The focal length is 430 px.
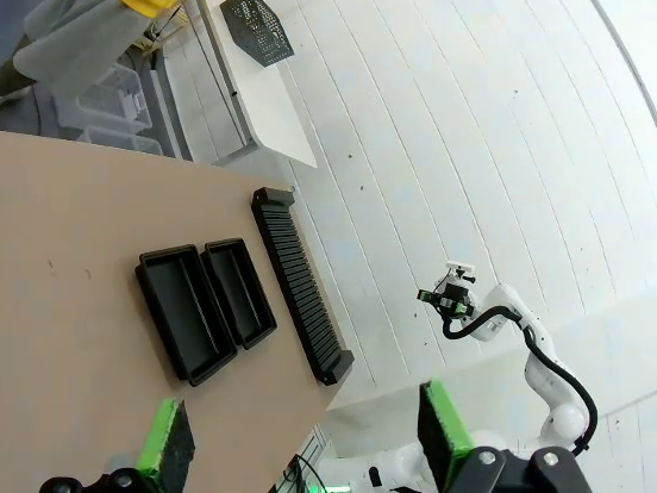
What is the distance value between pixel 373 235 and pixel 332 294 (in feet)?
1.217

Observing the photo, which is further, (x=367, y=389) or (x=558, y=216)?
(x=367, y=389)

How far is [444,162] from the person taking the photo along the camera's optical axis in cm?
205.6

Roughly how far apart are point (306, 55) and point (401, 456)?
2.042 meters

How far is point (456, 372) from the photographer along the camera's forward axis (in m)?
2.001

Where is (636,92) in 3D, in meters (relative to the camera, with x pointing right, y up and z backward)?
(1.614, 0.826, -1.751)

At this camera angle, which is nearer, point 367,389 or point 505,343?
point 505,343

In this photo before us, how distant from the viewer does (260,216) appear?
0.978 meters

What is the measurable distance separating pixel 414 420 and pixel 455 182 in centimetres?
120.9

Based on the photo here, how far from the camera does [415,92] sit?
2092mm

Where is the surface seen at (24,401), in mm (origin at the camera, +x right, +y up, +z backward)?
(-290, -145, -319)

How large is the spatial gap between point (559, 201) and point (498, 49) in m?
0.844

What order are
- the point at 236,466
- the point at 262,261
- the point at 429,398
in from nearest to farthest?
1. the point at 429,398
2. the point at 236,466
3. the point at 262,261

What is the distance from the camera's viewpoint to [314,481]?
1.007 metres

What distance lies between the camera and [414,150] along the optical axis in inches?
82.61

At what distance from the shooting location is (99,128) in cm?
176.3

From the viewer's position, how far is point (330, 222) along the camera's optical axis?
2.217 m

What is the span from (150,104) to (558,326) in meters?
2.480

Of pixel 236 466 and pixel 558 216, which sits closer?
pixel 236 466

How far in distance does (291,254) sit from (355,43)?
1606mm

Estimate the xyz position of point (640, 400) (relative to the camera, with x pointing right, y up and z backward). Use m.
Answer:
(1.653, -0.784, -1.737)

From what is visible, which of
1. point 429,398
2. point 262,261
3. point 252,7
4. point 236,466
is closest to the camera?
point 429,398

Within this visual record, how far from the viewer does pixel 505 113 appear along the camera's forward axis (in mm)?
1971
